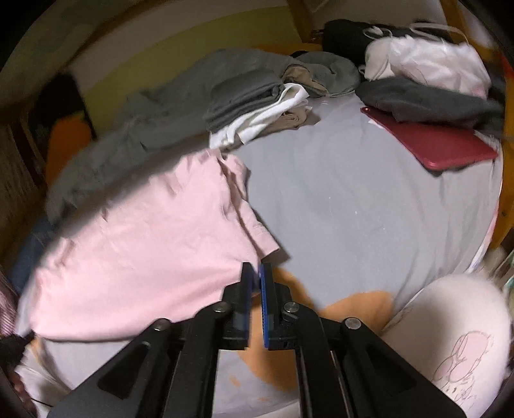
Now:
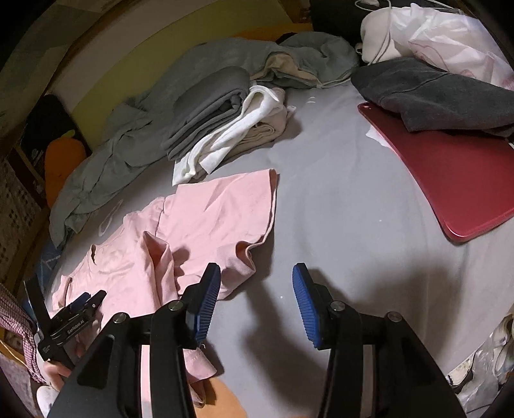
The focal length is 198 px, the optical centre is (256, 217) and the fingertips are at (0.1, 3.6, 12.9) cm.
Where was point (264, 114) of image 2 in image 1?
[297, 103]
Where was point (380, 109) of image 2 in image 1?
[377, 110]
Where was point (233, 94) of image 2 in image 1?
[275, 85]
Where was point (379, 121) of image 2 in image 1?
[376, 117]
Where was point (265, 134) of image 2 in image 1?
[291, 121]
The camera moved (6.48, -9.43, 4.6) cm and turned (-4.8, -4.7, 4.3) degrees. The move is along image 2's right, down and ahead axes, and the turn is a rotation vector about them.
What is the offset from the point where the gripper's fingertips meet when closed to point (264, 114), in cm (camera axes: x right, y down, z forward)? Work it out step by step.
Same point in image 1: (297, 103)
Lens distortion: too large to triangulate
Estimated depth ≈ 21.4 cm
Right of the camera ≈ 1.0 cm
Down from the camera ≈ -12.3 cm
From the fingertips = (right, down, depth) − fingertips = (1.0, -12.3, 21.4) − (0.1, 3.6, 12.9) = (0.9, -15.9, 8.5) cm
Is that point where the fingertips would close? no
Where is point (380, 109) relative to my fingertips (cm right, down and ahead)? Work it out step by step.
Same point in image 1: (377, 110)
Lens distortion: too large to triangulate
Estimated depth ≈ 19.5 cm
Right of the camera ≈ 16.4 cm
Down from the camera ≈ -14.3 cm
From the fingertips = (right, down, depth) − fingertips = (16.4, -14.3, 19.5) − (0.1, 3.6, 12.9) = (16.3, -17.9, 6.6) cm
Is that point where the fingertips would close? no
